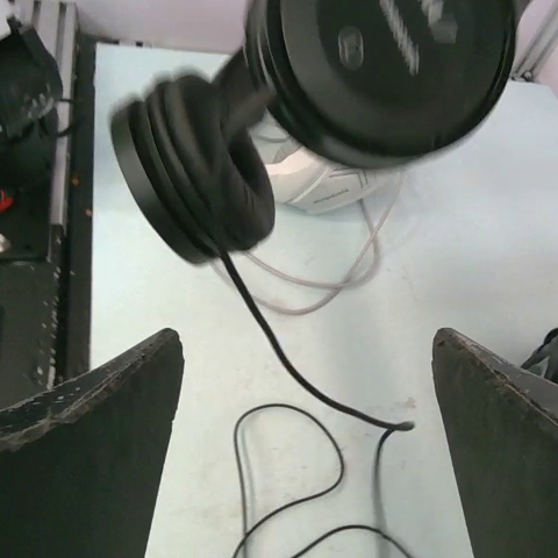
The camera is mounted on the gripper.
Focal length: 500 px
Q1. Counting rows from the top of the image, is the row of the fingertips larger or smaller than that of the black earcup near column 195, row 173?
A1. The row number is larger for the fingertips.

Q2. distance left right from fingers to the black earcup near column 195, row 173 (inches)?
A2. About 1.3 in to the left.

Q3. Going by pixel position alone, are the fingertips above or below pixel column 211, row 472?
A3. In the picture, the fingertips are above pixel column 211, row 472.

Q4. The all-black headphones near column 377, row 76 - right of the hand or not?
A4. Yes

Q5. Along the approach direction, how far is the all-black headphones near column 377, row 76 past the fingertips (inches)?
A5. I'd say 1.2 in.

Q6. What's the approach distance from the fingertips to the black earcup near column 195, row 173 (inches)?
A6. Roughly 1.7 in ahead of the tips.

